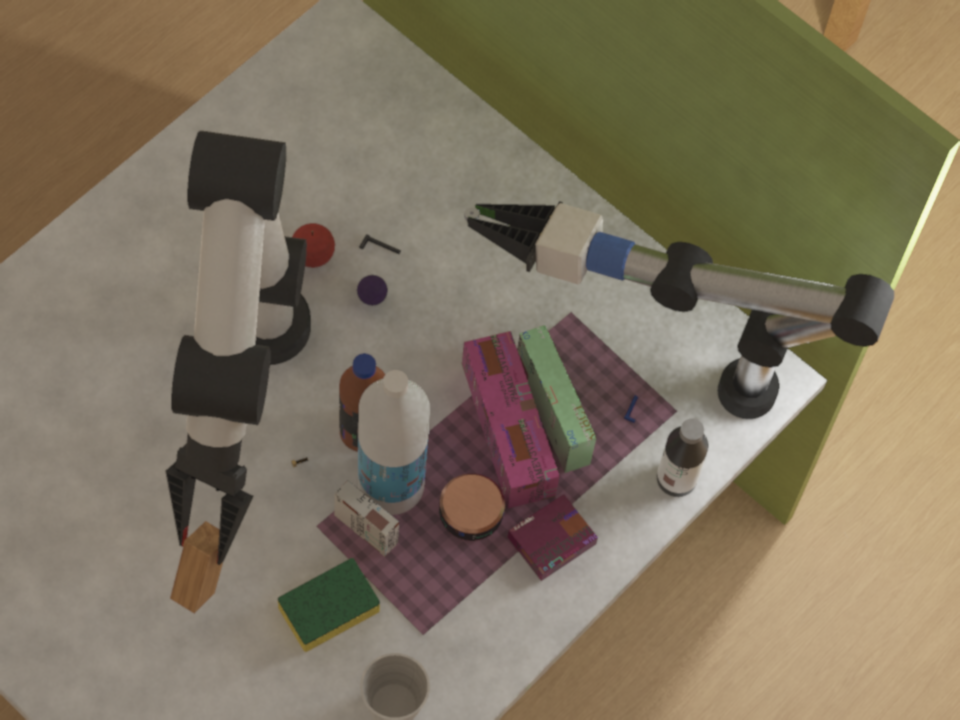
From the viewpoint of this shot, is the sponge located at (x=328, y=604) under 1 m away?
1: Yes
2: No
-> 2
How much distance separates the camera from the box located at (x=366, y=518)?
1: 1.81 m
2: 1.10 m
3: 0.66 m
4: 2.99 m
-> 4
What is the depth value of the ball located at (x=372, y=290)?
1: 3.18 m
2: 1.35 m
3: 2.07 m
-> 1
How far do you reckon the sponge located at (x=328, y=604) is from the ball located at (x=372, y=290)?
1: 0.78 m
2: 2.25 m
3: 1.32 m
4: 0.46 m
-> 4
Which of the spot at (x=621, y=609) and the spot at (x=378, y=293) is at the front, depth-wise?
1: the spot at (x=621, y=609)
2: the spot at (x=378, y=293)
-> 2
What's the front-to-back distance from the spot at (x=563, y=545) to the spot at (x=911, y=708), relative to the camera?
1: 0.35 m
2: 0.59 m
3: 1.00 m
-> 2
